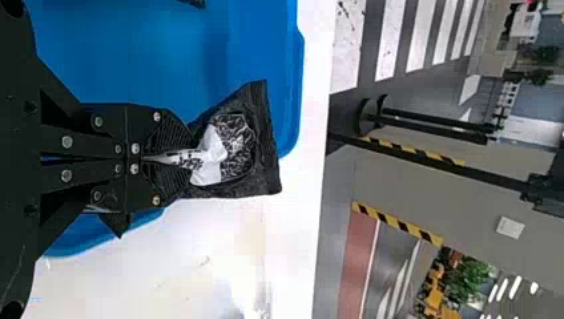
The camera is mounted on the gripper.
What's the depth of the surface at (363,56) in this frame?
2.14 meters.
distance from camera to the surface at (439,218)?
2.23 meters.
Compute the norm of the vector from the surface at (153,227) to the surface at (112,37).
0.18 meters.
Which one is less deep in the scene, the surface at (363,160) or the surface at (112,37)?
The surface at (112,37).
